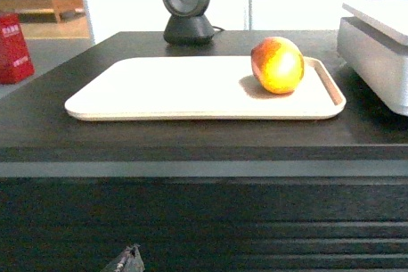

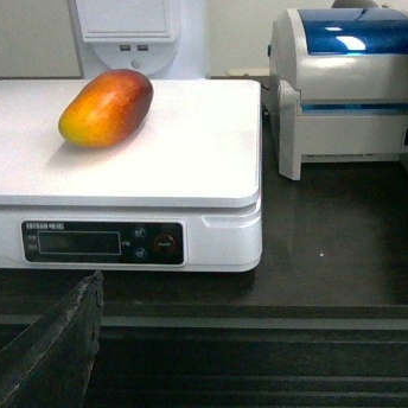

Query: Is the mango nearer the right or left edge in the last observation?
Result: Left
